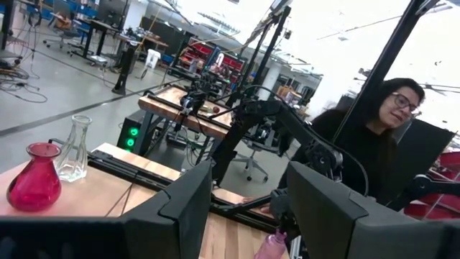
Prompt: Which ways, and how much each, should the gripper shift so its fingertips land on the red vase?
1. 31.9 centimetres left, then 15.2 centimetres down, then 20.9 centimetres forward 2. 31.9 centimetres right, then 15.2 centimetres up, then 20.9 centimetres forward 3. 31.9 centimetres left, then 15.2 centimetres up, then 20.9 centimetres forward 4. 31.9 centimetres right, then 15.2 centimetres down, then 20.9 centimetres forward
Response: 1

